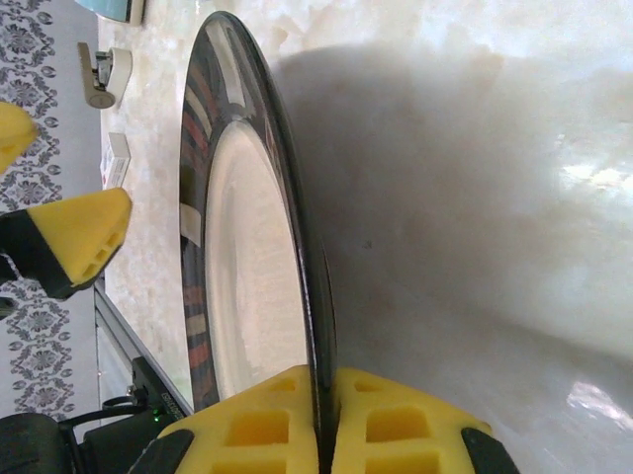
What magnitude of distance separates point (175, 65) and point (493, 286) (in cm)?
26.4

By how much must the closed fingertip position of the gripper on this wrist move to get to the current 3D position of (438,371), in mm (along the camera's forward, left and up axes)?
(38, -41, -9)

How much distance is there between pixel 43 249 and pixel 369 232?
21.0 centimetres

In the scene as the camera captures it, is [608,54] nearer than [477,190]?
Yes

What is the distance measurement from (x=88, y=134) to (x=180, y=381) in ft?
1.212

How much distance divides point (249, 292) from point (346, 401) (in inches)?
5.54

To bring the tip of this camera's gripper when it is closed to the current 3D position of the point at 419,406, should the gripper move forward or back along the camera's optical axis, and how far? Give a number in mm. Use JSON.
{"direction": "back", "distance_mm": 22}

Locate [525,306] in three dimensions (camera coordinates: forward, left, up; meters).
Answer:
(0.108, -0.058, -0.018)

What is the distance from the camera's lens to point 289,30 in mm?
178

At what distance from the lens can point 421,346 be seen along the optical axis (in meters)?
0.136

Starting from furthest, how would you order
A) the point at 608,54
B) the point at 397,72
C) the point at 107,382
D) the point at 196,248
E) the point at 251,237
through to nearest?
the point at 107,382
the point at 196,248
the point at 251,237
the point at 397,72
the point at 608,54

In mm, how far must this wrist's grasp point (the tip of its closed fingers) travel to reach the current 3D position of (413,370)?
58

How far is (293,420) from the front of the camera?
68mm

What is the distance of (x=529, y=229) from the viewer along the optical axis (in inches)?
4.17

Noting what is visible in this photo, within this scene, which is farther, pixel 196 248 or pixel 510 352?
pixel 196 248

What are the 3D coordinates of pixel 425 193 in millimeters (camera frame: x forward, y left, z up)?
(130, -36, 16)

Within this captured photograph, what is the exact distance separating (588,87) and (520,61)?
1.9 cm

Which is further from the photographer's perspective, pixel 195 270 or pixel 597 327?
pixel 195 270

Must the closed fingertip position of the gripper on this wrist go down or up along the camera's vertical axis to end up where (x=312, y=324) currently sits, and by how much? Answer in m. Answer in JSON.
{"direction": "up", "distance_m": 0.020}

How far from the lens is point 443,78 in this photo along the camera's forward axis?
122 mm

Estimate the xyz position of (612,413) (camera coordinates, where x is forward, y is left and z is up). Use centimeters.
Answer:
(9.5, -7.3, -4.2)

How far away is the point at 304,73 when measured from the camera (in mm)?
172

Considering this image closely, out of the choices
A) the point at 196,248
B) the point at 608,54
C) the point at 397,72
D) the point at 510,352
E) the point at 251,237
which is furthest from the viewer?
the point at 196,248

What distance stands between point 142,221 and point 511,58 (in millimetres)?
338

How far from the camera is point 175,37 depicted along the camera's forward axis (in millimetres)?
274

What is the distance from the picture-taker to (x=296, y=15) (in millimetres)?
173

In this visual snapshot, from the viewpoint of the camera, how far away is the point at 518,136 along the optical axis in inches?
4.17
